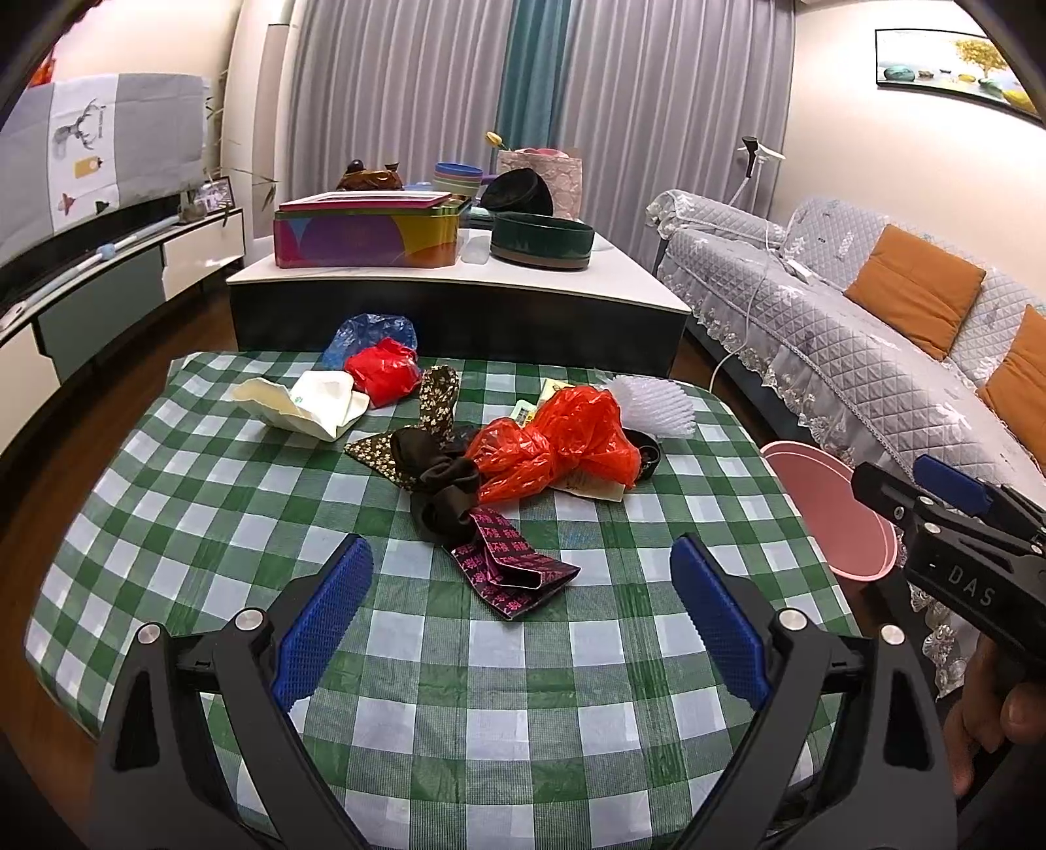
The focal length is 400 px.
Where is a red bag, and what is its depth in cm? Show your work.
Position in the image: (383, 370)
Endpoints: (356, 387), (416, 355)
Size in the image = sqrt((416 - 356)^2 + (387 - 355)^2) = 68 px
Real size ≈ 6.7 cm
Distance from the camera = focal length * real size / size in the image = 400 * 6.7 / 68 = 39.4 cm
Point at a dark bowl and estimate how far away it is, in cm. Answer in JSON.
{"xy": [521, 237], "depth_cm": 46.7}
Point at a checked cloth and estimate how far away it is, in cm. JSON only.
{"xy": [586, 721], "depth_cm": 17.3}
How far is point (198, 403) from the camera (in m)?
0.333
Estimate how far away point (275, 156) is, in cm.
131.8
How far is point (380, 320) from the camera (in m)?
0.404
